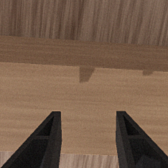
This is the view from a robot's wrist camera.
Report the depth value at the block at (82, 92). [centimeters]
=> 17 cm
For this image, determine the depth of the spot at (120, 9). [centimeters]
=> 21 cm
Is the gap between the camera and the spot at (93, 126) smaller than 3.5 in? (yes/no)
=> No
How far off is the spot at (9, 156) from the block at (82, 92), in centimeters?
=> 11 cm
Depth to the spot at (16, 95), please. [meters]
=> 0.17 m
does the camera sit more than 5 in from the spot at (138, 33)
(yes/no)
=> Yes
